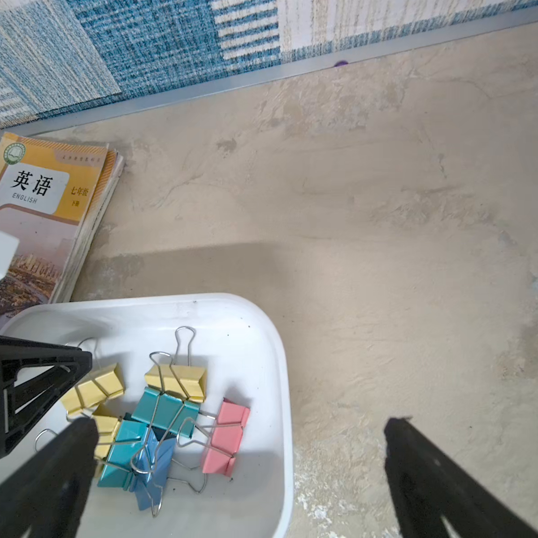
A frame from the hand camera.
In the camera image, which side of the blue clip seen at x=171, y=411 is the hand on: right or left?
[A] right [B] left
[A] right

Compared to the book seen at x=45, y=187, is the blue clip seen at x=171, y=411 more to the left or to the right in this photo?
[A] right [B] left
[A] right

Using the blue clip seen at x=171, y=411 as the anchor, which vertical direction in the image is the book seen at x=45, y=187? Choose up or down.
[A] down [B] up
[B] up

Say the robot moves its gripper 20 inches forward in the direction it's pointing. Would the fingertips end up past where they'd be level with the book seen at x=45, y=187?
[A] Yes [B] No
[A] Yes

